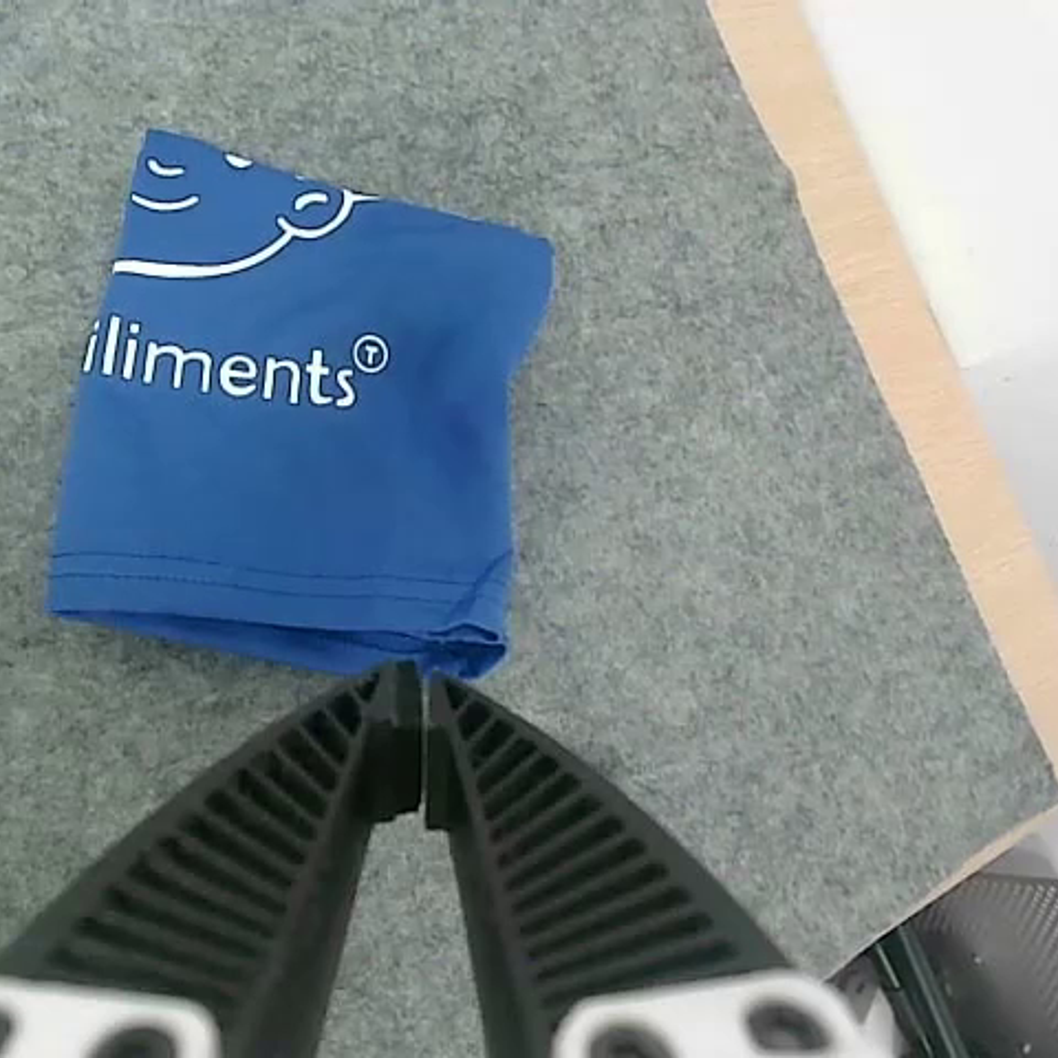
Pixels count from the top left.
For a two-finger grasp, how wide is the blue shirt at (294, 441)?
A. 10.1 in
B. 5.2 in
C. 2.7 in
B
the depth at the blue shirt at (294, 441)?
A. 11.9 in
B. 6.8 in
A
